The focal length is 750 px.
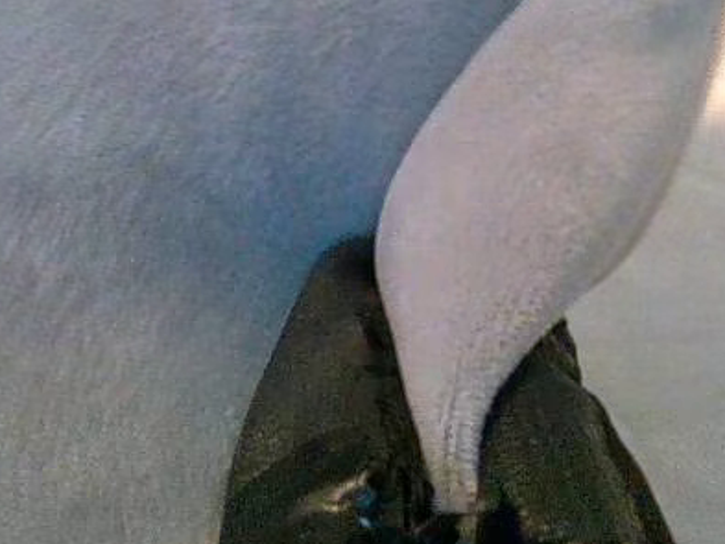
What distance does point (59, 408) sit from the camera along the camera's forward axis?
0.081m

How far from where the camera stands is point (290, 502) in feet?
0.201

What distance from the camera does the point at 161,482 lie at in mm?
80

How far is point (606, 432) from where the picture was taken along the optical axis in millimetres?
67

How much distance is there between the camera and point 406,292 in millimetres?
74

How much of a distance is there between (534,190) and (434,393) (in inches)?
0.82

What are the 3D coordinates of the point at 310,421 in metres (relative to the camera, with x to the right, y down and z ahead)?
(-0.004, 0.013, 0.065)

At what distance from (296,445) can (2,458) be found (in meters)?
0.034

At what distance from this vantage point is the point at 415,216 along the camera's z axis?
0.079 m

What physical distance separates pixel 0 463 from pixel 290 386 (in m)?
0.033

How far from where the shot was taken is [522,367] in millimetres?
70

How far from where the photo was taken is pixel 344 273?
0.079m

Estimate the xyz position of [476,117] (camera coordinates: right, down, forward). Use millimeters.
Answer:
(12, -17, 81)

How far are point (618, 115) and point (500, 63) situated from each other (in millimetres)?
17

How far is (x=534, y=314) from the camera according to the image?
0.070 m

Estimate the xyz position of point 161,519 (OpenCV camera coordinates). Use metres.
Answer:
(-0.021, 0.025, 0.079)

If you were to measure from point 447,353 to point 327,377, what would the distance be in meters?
0.011

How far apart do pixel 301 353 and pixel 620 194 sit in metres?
0.033
